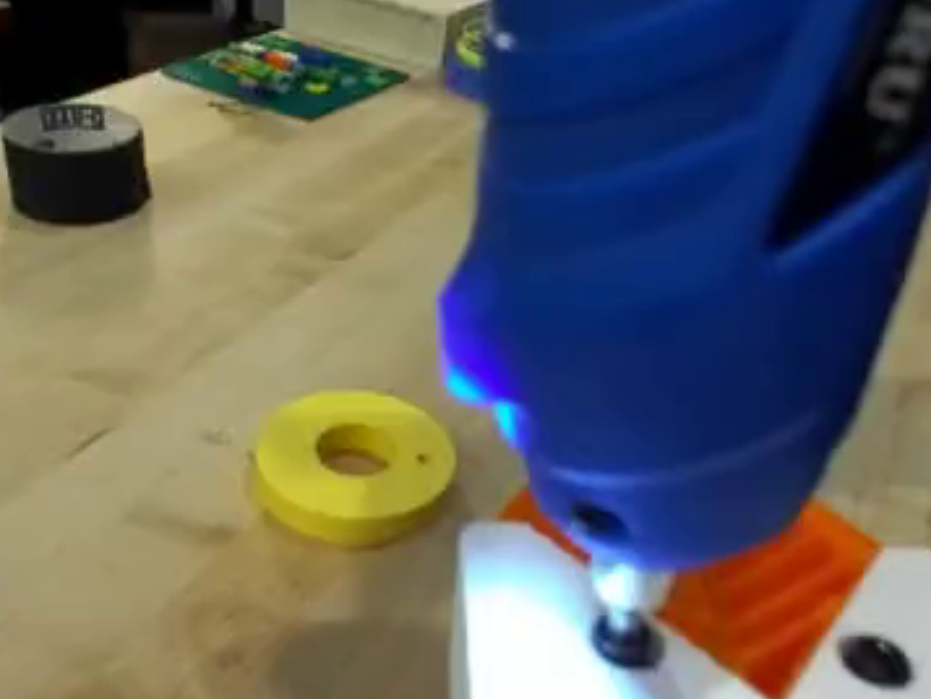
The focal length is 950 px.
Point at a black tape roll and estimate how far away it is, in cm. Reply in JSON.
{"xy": [74, 147], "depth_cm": 58.3}
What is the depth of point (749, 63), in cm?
9.8
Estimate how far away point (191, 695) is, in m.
0.33
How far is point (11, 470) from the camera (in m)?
0.41
